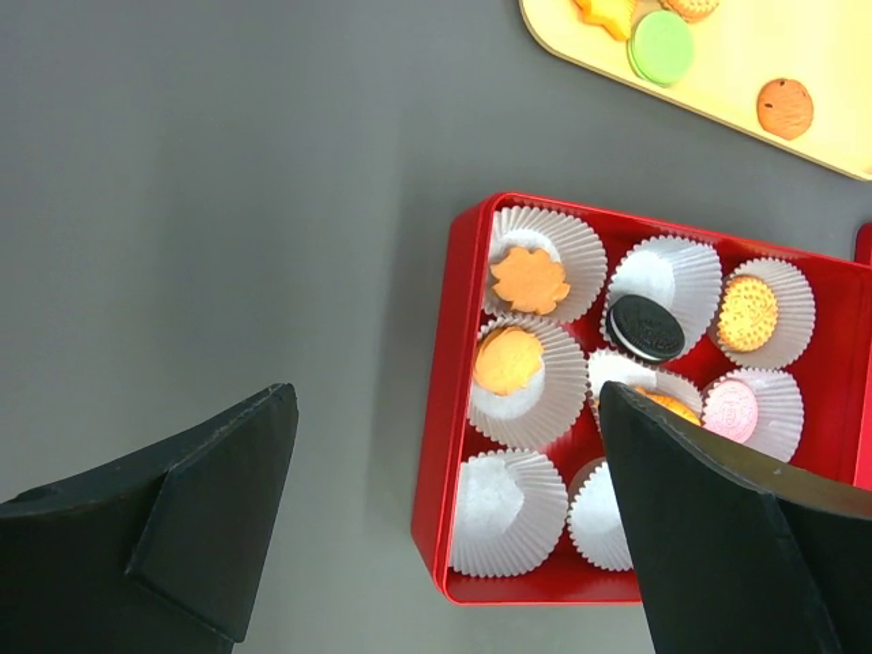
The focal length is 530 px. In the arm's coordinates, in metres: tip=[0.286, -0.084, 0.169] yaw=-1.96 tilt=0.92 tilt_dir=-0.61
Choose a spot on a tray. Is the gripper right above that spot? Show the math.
Tray: at (743, 68)
Where the gripper would land: (374, 367)
Offset right in the image: about 0.241 m
Offset up in the image: about 0.195 m
Image right, in the arm's axes = (cos(yaw), sin(yaw)) = (cos(-1.96), sin(-1.96)) = (-0.379, -0.925)
Image up, in the arm's axes = (-sin(yaw), cos(yaw)) = (0.925, -0.379)
Move = offset right * image right + offset up * image up = 0.241 * (-0.379, -0.925) + 0.195 * (0.925, -0.379) = (0.089, -0.297) m
New position = tip + move = (0.286, -0.084) + (0.089, -0.297) = (0.375, -0.381) m
Length of the move = sqrt(0.089^2 + (-0.297)^2) = 0.310 m
Lined up (within 0.02 m)? 0.310 >= 0.02, so no
